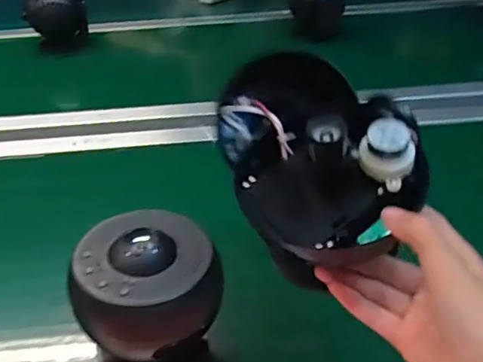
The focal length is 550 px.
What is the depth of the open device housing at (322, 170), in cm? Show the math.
Edge pixels: (313, 54), (313, 290)
Physical size ≈ 16.5 cm
Apparent size = 290 - 54 = 236 px
Distance = focal length × physical size / apparent size = 550 × 16.5 / 236 = 38.5 cm
